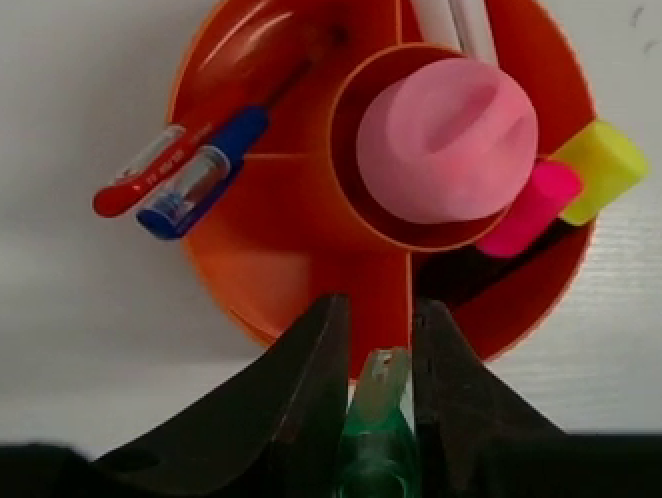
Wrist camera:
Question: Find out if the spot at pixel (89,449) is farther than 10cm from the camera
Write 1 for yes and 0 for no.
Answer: 1

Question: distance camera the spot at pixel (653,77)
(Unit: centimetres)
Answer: 37.8cm or so.

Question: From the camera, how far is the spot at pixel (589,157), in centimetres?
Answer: Close to 24.2cm.

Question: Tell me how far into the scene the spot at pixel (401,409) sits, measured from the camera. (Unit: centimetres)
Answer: The spot at pixel (401,409) sits about 12.4cm away.

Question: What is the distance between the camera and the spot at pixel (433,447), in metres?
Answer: Maybe 0.081m.

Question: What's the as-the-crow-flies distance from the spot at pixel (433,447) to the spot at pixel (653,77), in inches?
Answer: That's roughly 13.8in.

